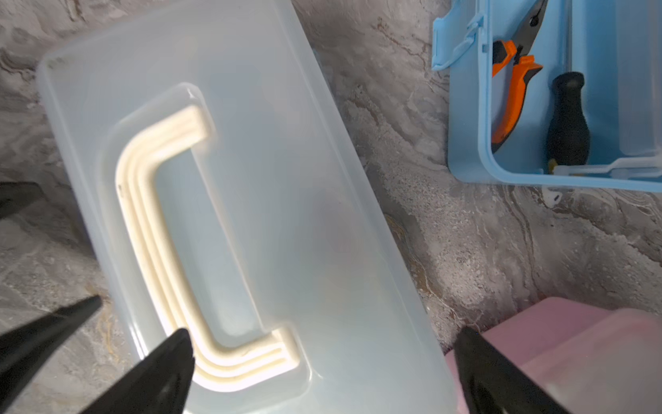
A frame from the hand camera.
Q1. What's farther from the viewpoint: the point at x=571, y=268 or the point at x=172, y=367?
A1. the point at x=571, y=268

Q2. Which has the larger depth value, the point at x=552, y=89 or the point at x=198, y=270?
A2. It would be the point at x=552, y=89.

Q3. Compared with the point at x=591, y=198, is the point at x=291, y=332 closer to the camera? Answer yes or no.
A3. yes

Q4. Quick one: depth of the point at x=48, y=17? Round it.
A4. Somewhere near 0.27 metres.

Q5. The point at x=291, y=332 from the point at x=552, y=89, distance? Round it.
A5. I'd say 0.33 metres.

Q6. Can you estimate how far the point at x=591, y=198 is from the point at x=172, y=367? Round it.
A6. I get 0.37 metres.

